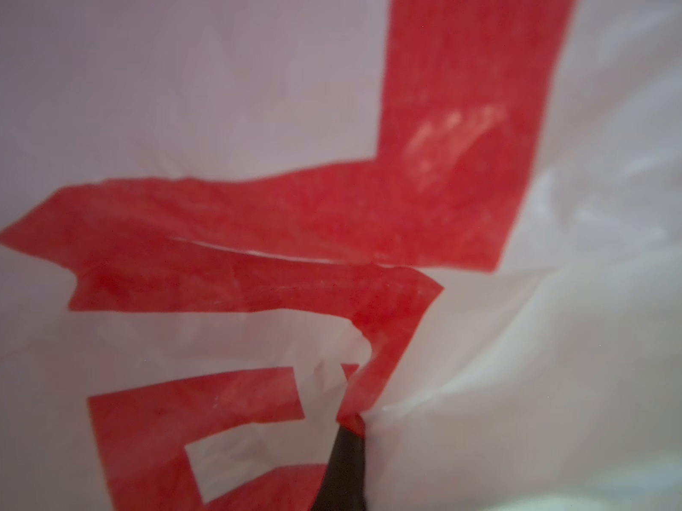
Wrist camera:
(1) How far away does the spot at pixel [55, 160] sit from the point where this was shot?
(a) 30.5cm (b) 47.4cm (c) 19.7cm (d) 12.7cm
Solution: c
(2) Pick the nearer of the spot at pixel [119, 373] and the spot at pixel [325, 488].
(a) the spot at pixel [119, 373] (b) the spot at pixel [325, 488]
Solution: b
(3) What's the z-distance of the spot at pixel [47, 237] from the camera?
(a) 69.0cm (b) 19.4cm (c) 45.2cm (d) 29.6cm
Solution: b
(4) Looking at this photo, what's the depth of the spot at pixel [83, 100]?
(a) 20.6cm (b) 44.3cm (c) 95.5cm (d) 205.8cm
Solution: a
(5) In this picture, how far from the camera is the spot at pixel [71, 85]?
(a) 20.6cm (b) 42.7cm
Solution: a
(6) Where along the depth axis is the spot at pixel [208, 438], counting from the camera?
(a) 9.4cm (b) 18.7cm (c) 37.4cm (d) 4.7cm
Solution: b
(7) Work out how far the spot at pixel [208, 438] is from the spot at pixel [83, 100].
(a) 22.6cm (b) 13.5cm
Solution: a
